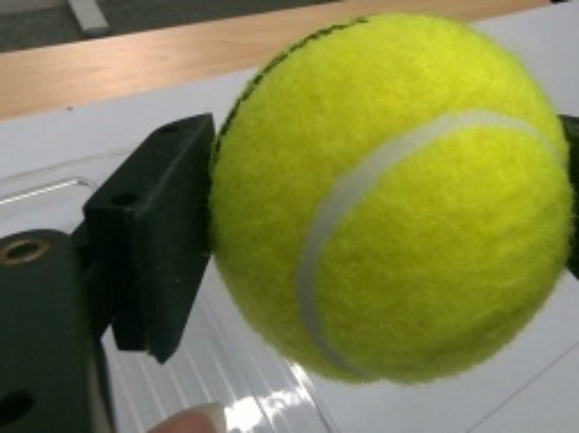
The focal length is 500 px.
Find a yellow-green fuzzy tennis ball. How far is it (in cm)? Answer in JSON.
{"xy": [392, 198], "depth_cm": 7.3}
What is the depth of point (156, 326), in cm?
7.9
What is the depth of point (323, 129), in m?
0.077
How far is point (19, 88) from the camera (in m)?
0.354
